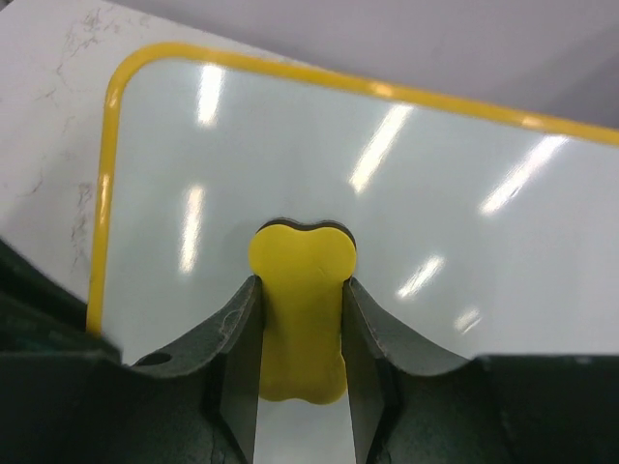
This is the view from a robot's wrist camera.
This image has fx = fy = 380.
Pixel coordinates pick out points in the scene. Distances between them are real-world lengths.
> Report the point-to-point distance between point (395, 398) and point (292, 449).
4.9 inches
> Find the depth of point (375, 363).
2.9 inches
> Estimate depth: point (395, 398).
2.3 inches
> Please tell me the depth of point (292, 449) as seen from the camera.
6.3 inches
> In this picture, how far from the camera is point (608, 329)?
6.0 inches
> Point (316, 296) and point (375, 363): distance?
2.6 inches
